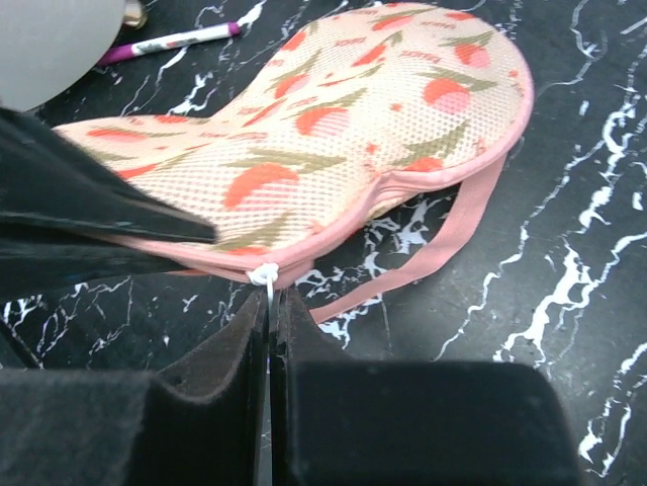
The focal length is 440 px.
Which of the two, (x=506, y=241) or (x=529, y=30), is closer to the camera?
(x=506, y=241)

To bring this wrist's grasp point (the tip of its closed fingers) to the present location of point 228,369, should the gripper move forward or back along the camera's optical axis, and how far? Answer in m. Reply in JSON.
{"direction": "back", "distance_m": 0.071}

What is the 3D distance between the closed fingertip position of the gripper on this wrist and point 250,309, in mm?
29

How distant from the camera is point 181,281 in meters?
0.340

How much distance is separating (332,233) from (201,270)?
0.151 feet

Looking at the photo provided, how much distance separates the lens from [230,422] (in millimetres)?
64

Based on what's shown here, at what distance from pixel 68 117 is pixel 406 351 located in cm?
36.4

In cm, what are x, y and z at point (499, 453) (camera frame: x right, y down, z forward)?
(1.2, 1.4, 3.0)

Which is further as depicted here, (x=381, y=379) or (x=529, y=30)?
(x=529, y=30)

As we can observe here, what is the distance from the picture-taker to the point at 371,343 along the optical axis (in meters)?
0.301

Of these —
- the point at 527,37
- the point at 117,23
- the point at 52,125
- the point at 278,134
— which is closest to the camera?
the point at 278,134

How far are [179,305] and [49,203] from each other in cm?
24.3

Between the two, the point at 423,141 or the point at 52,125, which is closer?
the point at 423,141

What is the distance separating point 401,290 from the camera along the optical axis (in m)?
0.303

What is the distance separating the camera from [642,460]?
0.257 m

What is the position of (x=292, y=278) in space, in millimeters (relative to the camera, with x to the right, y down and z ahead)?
(-11, 12, 148)

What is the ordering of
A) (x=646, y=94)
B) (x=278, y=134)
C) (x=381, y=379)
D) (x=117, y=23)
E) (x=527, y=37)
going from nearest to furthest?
1. (x=381, y=379)
2. (x=278, y=134)
3. (x=646, y=94)
4. (x=527, y=37)
5. (x=117, y=23)

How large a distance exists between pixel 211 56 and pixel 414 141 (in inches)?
9.93

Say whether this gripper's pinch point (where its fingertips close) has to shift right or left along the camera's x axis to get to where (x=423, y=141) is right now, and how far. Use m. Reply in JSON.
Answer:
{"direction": "right", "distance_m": 0.060}

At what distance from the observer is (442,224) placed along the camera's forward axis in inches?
11.93

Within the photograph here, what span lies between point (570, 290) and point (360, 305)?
13.2 centimetres

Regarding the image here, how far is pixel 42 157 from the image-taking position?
10.3 centimetres

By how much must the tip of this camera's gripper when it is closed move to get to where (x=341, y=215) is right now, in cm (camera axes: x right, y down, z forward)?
(2.3, -2.8, 0.8)

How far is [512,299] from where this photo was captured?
28.7 cm

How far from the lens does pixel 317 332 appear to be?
10.1cm

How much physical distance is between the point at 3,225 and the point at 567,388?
0.127 metres

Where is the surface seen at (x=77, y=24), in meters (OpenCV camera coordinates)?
(-0.196, -0.173, 0.336)
